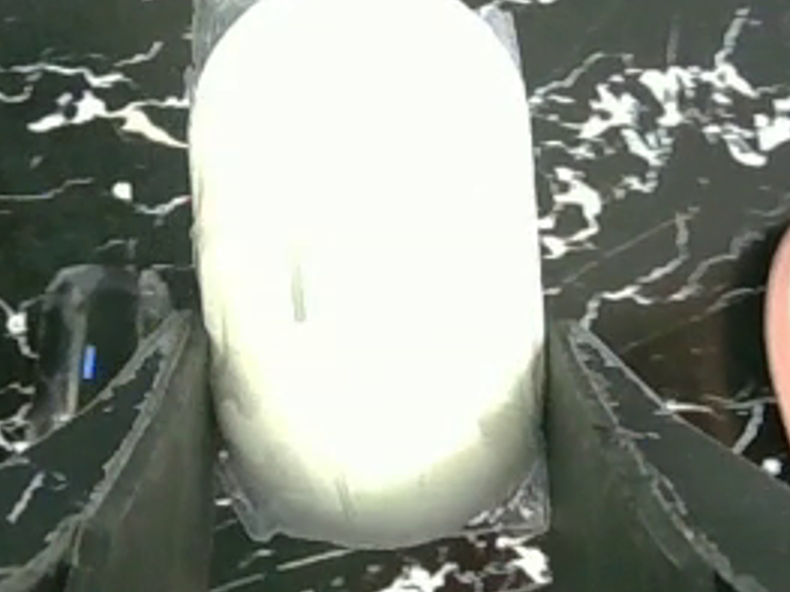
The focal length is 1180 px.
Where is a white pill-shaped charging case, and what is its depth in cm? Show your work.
Location: (361, 115)
Edge pixels: (200, 269), (538, 247)
Apparent size = √((538 - 200)² + (269 - 247)²) = 339 px
Physical size ≈ 3.8 cm
Depth = focal length · physical size / apparent size = 1180 · 3.8 / 339 = 13.2 cm
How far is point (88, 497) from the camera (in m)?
0.088
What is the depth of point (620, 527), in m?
0.082
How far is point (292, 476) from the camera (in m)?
0.100
